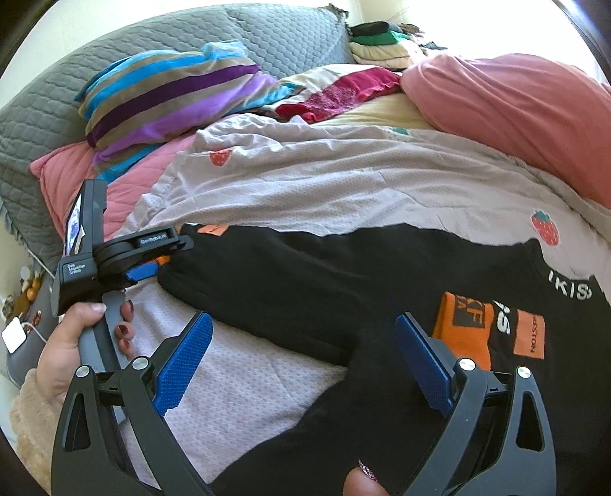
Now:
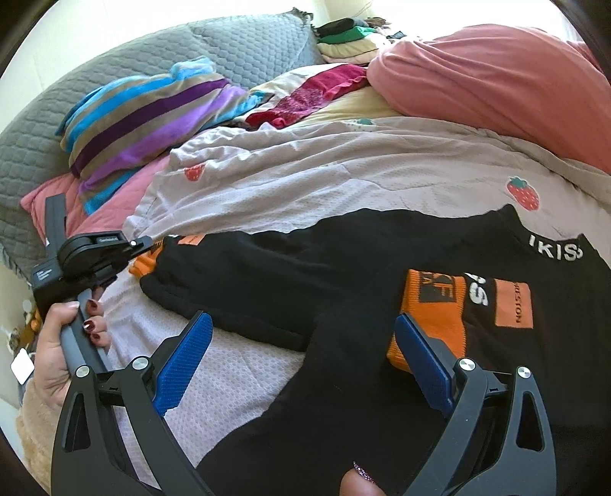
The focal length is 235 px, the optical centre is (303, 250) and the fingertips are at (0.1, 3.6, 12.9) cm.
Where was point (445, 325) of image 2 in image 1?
[474, 349]
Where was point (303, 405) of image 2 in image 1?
[340, 420]
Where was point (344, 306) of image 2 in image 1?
[384, 322]
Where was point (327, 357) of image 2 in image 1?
[366, 373]
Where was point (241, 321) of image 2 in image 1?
[271, 326]
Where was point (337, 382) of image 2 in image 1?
[374, 398]
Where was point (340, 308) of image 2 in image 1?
[380, 324]
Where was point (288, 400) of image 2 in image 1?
[326, 414]
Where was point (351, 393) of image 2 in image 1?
[386, 409]
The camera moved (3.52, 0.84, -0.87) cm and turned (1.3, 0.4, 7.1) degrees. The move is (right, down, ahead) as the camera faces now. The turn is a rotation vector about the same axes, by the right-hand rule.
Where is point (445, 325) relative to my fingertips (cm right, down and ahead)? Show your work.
In image 1: (474, 349)
Lens distortion: too large to triangulate
Depth ≈ 13.9 cm
Right of the camera ≈ 10.2 cm
Down from the camera ≈ 5.3 cm
Offset = (right, down, depth) − fingertips = (10.2, 5.3, 13.9) − (0.1, 3.6, 12.9) = (10.1, 1.7, 1.0) cm
Would the fingertips close on that exact spot? no
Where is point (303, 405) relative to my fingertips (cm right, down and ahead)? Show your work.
In image 1: (340, 420)
Lens distortion: too large to triangulate
Depth ≈ 12.5 cm
Right of the camera ≈ 0.0 cm
Down from the camera ≈ 9.8 cm
Offset = (right, down, depth) − fingertips = (0.0, 9.8, 12.5) − (0.1, 3.6, 12.9) = (-0.1, 6.2, -0.4) cm
Would the fingertips close on that exact spot? no
